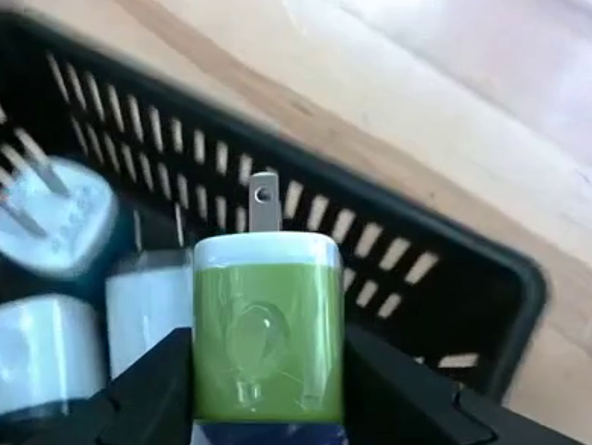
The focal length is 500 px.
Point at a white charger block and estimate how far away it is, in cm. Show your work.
Position in the image: (37, 340)
Endpoints: (23, 299), (45, 403)
Span in the image = sqrt((45 - 23)^2 + (403 - 299)^2) = 106 px
Real span ≈ 2.8 cm
Distance from the camera = focal length * real span / span in the image = 500 * 2.8 / 106 = 13.2 cm
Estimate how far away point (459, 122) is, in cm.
17.1
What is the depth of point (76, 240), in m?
0.134
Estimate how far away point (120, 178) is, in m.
0.167
